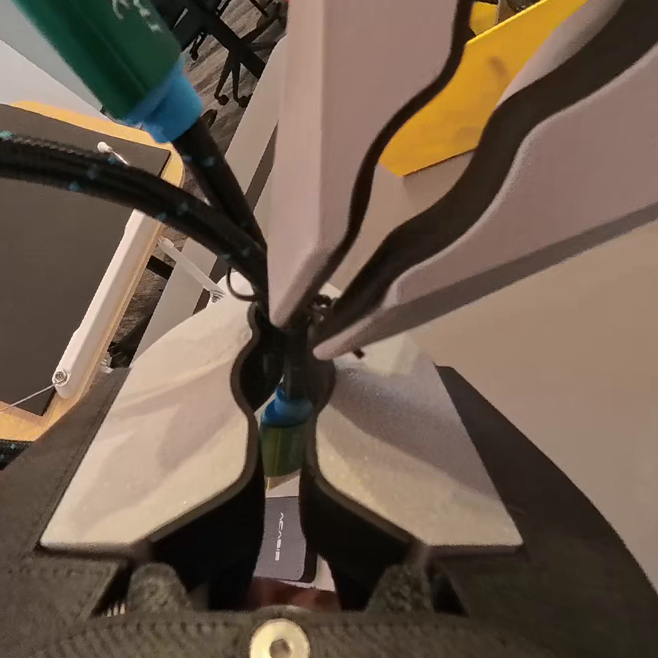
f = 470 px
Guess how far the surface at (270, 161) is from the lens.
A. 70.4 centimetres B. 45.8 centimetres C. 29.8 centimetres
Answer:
A.
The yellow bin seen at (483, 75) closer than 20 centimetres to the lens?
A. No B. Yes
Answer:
A.
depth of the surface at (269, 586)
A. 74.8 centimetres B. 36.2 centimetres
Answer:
B.
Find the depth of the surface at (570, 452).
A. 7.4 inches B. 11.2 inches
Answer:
B.
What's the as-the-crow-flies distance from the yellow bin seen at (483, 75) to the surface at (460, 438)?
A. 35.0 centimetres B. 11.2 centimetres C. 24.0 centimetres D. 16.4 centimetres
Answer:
A.
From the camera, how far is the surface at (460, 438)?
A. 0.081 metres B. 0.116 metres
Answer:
A.
